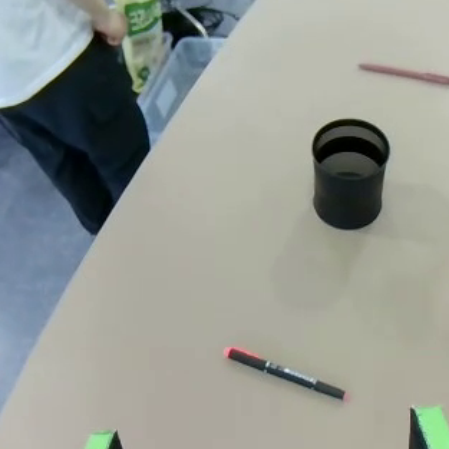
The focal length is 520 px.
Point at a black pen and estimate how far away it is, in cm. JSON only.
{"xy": [240, 356], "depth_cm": 54.1}
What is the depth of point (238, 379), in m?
0.541
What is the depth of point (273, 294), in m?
0.577
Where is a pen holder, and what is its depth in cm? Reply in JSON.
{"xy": [349, 148], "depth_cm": 57.0}
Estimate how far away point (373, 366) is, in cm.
52.9
